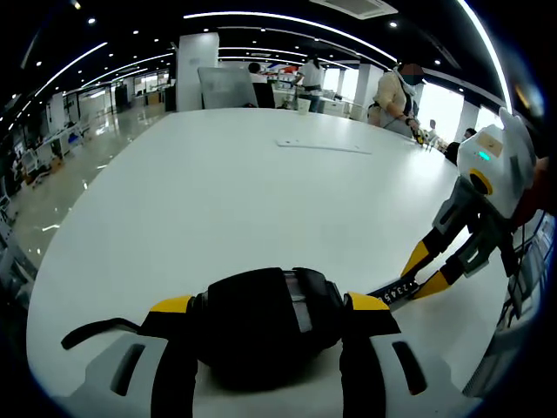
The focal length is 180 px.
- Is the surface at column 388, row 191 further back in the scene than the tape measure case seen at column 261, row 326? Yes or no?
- yes
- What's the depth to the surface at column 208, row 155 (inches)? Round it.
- 14 inches
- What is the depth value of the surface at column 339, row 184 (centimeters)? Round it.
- 33 centimeters
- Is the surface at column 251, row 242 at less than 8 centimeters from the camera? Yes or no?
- no
